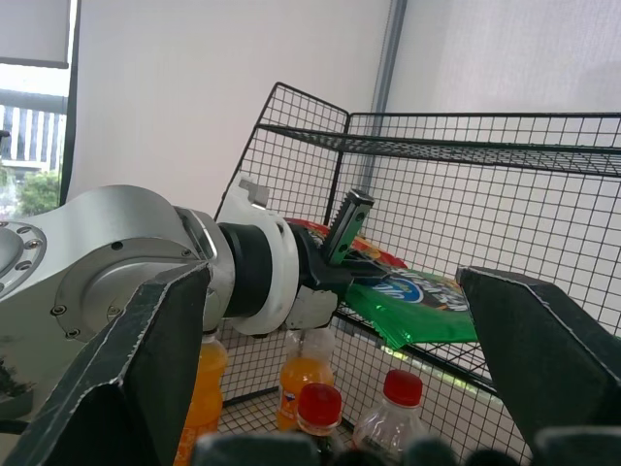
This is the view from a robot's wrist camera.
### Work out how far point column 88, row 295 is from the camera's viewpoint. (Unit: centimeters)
Roughly 14 centimeters from the viewpoint.

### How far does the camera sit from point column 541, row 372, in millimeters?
I'd say 71 millimeters.

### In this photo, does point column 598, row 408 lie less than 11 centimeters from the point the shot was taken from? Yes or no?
Yes

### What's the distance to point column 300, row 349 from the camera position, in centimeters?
Somewhere near 44 centimeters.

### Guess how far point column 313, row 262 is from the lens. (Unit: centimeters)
Roughly 20 centimeters.

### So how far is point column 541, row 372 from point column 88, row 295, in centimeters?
It comes to 15 centimeters.

